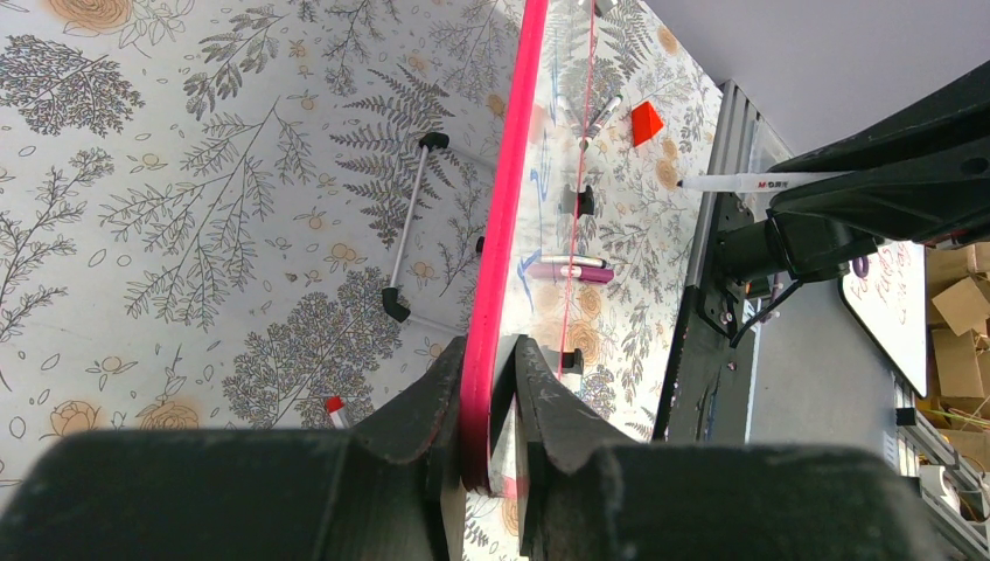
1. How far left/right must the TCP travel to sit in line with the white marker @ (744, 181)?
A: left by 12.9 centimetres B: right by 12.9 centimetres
B
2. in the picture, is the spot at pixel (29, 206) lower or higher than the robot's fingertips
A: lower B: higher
B
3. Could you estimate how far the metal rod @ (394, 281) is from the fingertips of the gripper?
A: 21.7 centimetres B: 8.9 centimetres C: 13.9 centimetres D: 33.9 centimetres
A
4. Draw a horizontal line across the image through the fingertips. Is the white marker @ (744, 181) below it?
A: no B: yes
A
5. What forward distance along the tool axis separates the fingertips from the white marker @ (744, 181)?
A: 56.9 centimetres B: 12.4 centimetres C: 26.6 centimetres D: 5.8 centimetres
B
